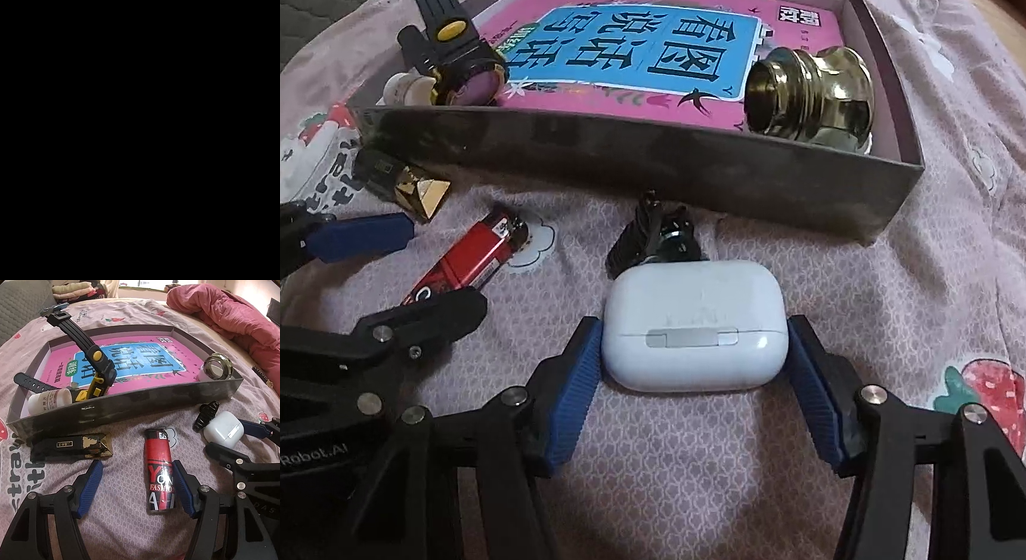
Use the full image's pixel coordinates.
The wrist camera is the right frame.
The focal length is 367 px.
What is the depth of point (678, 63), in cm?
18.9
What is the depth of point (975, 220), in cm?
14.3
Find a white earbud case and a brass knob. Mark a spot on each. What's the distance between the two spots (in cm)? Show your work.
White earbud case: pixel (695, 324), depth ≈ 10.5 cm
Brass knob: pixel (811, 98), depth ≈ 10.6 cm
Gap across the image ≈ 7.8 cm
Depth gap = 10.6 − 10.5 = 0.1 cm
Total distance = √(gap across the image² + depth gap²) = √(7.8² + 0.1²) = 7.8 cm
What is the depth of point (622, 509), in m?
0.081
